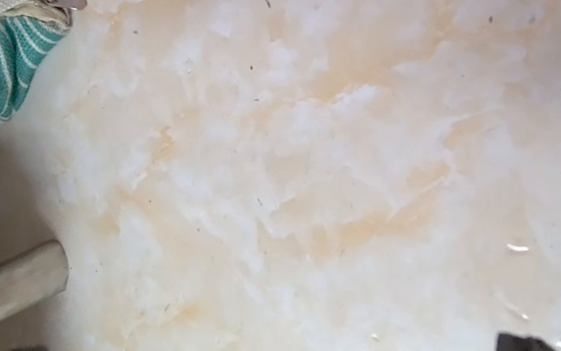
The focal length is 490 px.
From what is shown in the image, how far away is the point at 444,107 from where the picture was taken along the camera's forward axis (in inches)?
6.27

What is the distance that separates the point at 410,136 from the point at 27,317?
25.2cm

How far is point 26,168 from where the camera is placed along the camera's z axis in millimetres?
272

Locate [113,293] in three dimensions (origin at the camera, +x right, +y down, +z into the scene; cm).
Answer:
(-8.6, 5.5, 25.7)

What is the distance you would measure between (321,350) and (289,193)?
0.06 metres

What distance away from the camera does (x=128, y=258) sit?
24.6cm

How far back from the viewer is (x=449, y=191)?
0.17 metres

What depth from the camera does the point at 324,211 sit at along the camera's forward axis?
189 millimetres

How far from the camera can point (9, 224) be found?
0.29m

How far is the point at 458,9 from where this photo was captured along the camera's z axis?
0.15 meters

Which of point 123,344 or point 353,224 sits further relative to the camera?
point 123,344

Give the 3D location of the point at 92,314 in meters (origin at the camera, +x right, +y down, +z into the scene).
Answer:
(-0.101, 0.067, 0.269)

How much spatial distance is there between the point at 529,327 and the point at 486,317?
0.01 metres

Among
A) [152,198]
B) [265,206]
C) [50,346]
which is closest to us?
[265,206]

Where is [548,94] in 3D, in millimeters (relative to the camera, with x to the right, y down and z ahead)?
(80, -23, 144)

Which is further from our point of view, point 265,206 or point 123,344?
point 123,344

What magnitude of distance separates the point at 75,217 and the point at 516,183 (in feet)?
0.69

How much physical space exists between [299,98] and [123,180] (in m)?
0.10

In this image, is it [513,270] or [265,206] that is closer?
[513,270]

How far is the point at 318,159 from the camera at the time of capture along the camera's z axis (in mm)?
185

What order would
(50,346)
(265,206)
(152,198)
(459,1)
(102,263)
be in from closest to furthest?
(459,1) → (265,206) → (152,198) → (102,263) → (50,346)

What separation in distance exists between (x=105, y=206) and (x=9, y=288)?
0.194 ft

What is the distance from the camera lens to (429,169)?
6.55 inches
